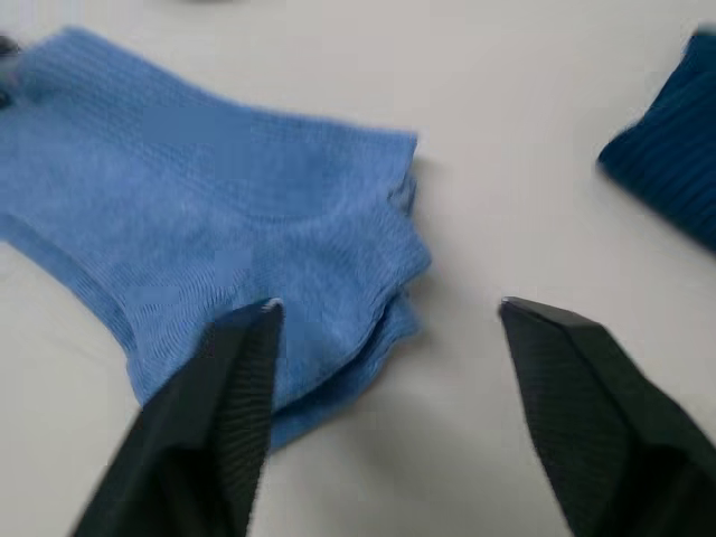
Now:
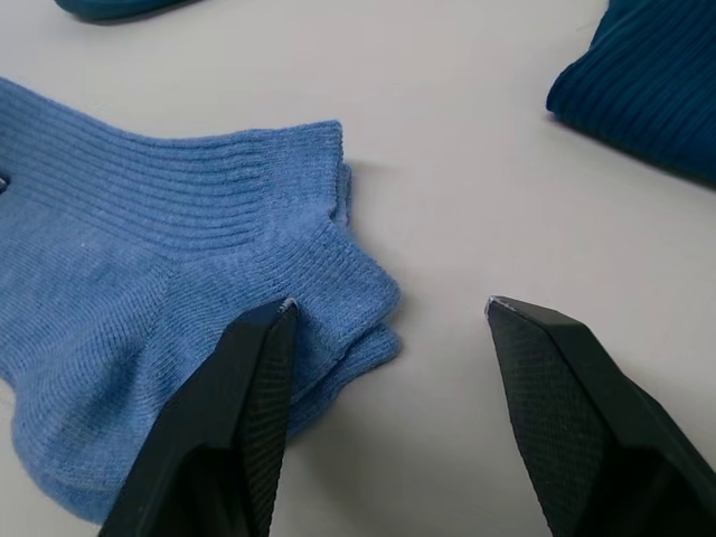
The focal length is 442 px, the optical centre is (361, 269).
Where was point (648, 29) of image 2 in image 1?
[713, 101]
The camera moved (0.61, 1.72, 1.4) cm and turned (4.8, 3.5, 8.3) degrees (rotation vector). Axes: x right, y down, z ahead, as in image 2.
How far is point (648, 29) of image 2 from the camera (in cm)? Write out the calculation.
Same point in image 1: (713, 101)
Lens distortion: small
With the camera's turn undone = (713, 101) rotated by (-4.8, -3.5, -8.3) degrees = (638, 105)
Parallax in y = 105 - 29 = 76 px
Pixels from centre = 105 - 269 = -164 px
Depth = (focal length · move down - pixels from centre · move ahead) / parallax = (442 · 1.72 - (-164) · 1.4) / 76 = (760.24 - (-229.6)) / 76 = 989.84 / 76 = 13.0 cm
